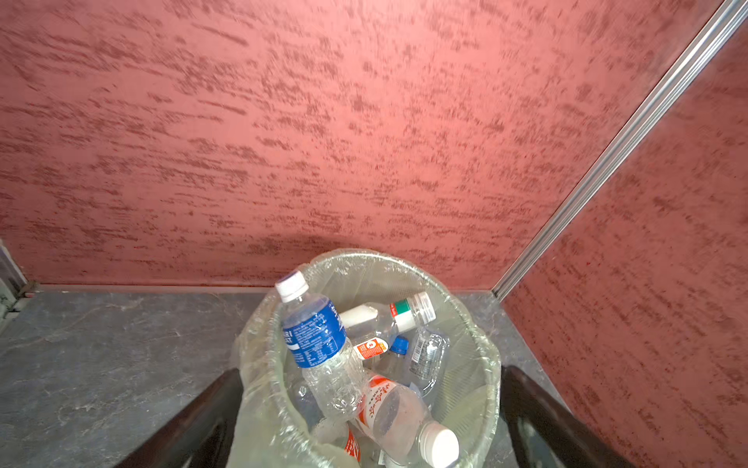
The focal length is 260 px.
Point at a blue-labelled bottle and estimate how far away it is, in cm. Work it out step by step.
Pixel: (333, 373)
Edges: (286, 276), (354, 417)
Span in pixels = √((354 − 286)² + (417 − 276)²) = 157 px
Actual span ≈ 16.3 cm
Depth = focal length × actual span ÷ span in pixels = 260 × 16.3 ÷ 157 = 27.0 cm
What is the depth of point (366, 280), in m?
0.411
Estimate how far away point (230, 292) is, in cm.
59.2
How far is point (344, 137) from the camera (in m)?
0.457
